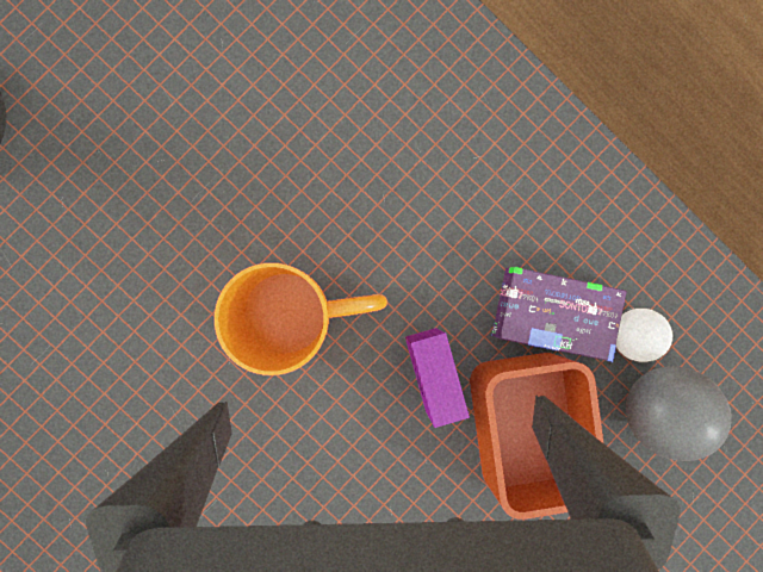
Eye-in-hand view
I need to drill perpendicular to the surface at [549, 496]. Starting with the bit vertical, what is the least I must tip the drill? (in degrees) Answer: 90
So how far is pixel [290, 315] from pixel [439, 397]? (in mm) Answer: 126
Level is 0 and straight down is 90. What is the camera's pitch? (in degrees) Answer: 87
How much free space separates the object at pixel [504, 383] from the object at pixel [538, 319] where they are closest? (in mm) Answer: 4
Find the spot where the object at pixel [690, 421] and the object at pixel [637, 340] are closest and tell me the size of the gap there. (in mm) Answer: 7
